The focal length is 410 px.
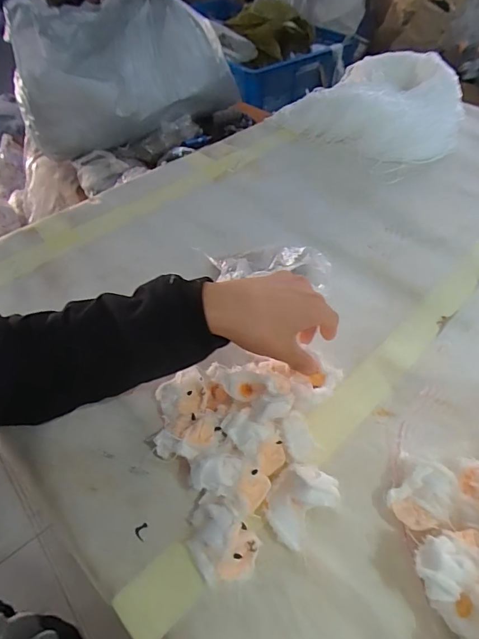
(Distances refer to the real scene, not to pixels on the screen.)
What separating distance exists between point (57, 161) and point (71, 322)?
2.435ft

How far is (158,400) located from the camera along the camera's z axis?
436 mm

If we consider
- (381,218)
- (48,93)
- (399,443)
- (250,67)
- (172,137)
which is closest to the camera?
(399,443)

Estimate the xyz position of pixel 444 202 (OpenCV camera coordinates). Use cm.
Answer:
(33.8, -19.4, 66.7)

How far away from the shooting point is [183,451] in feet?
1.232

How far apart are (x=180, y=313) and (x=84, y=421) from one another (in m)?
0.175

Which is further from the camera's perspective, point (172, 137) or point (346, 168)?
point (172, 137)

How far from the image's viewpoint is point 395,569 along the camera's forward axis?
353 mm

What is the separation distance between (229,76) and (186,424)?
82.3 centimetres

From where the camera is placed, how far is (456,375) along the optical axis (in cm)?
46.6

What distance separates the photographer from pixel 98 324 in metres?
0.368

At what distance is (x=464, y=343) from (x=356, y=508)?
253mm

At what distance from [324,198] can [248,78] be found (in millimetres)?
1082

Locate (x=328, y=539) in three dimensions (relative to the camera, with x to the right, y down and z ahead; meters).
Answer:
(0.077, 0.188, 0.362)

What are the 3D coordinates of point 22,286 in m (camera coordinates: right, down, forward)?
(-0.287, -0.044, 0.555)

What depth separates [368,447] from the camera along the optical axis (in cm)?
41.9

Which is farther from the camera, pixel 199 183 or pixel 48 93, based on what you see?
pixel 48 93

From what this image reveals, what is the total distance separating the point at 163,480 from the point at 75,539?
8.4 centimetres

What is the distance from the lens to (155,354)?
369 mm

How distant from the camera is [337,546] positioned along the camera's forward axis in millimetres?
360

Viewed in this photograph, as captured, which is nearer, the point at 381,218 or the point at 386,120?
the point at 381,218

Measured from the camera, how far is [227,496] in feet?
1.207

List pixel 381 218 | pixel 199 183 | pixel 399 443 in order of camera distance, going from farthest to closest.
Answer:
pixel 199 183 → pixel 381 218 → pixel 399 443
